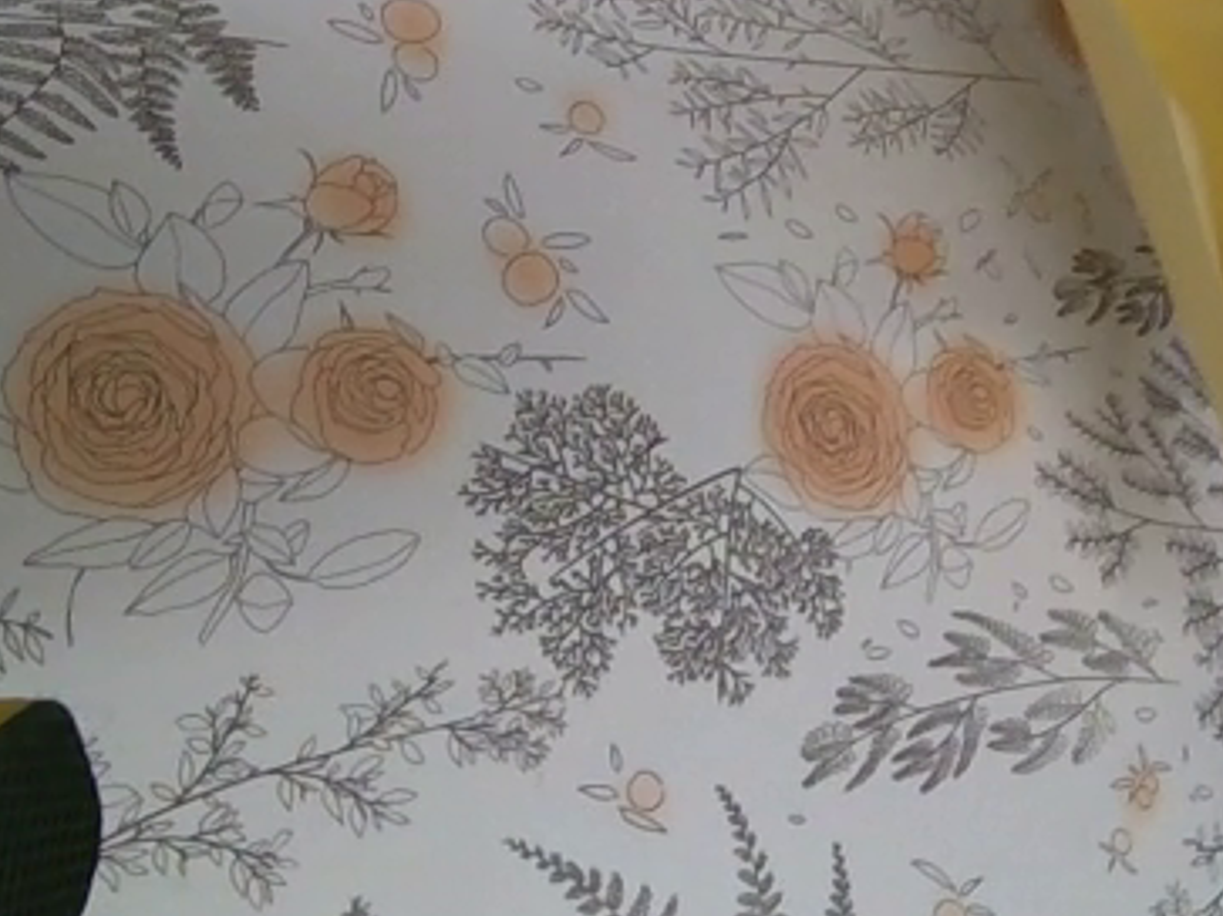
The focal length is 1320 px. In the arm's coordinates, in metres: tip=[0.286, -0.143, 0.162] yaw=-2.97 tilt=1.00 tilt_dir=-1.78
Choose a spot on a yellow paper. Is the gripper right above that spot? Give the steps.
Yellow paper: pixel (1217, 146)
Going straight down, the gripper lands at: (268, 842)
Gap right in the image ≈ 0.153 m
Gap up in the image ≈ 0.129 m
Image right, in the arm's axes = (cos(yaw), sin(yaw)) = (cos(-2.97), sin(-2.97)) = (-0.985, -0.171)
Image up, in the arm's axes = (-sin(yaw), cos(yaw)) = (0.171, -0.985)
Move = gap right · image right + gap up · image up = 0.153 · (-0.985, -0.171) + 0.129 · (0.171, -0.985) = (-0.129, -0.153) m
Goal = tip + move = (0.286, -0.143) + (-0.129, -0.153) = (0.157, -0.296) m
Distance to move = √((-0.129)² + (-0.153)²) = 0.200 m
Lined up (within 0.02 m)? 0.200 ≥ 0.02, so no
